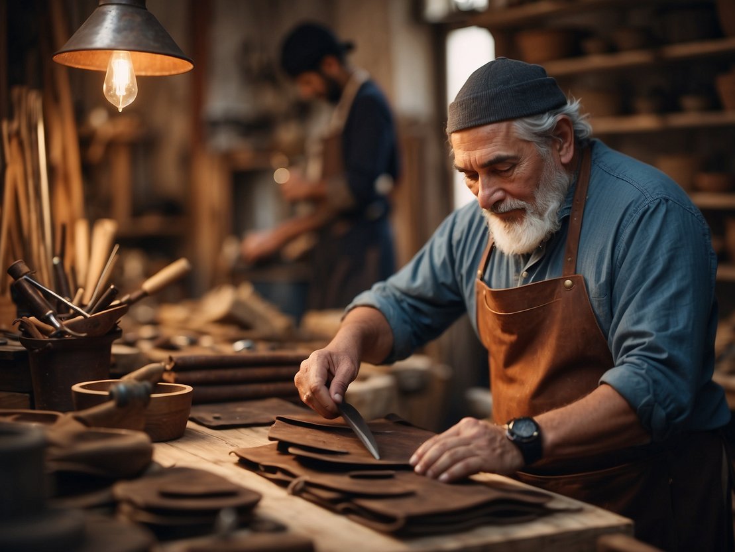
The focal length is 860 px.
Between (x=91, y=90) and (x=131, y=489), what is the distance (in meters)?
7.72

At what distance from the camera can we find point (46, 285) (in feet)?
10.0

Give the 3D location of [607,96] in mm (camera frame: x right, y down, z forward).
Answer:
(1487, -1111, 5302)

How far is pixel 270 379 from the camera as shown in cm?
276

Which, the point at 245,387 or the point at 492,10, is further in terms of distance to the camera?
the point at 492,10

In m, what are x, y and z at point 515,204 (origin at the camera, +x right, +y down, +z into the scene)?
(0.42, -0.20, 2.40)

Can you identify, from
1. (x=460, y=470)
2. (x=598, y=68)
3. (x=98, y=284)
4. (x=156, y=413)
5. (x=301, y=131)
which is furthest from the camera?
(x=301, y=131)

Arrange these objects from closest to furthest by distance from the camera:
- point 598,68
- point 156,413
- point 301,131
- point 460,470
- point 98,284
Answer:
point 460,470 → point 156,413 → point 98,284 → point 598,68 → point 301,131

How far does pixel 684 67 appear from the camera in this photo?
17.7 feet

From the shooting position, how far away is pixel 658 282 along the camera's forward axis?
2.11 meters

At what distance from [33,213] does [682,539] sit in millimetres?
2391

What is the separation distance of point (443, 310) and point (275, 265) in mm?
5148

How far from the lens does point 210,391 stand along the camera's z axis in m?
2.65

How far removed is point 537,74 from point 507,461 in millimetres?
1139

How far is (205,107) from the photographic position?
27.3 ft

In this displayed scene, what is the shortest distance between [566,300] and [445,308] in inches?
25.4

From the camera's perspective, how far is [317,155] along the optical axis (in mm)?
5799

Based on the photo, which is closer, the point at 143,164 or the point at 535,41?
the point at 535,41

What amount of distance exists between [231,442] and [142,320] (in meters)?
3.29

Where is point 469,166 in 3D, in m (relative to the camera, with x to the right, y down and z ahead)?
(0.29, -0.31, 2.43)

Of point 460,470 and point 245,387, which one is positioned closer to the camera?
point 460,470

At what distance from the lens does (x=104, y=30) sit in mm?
2306

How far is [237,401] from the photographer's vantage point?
2.70 metres
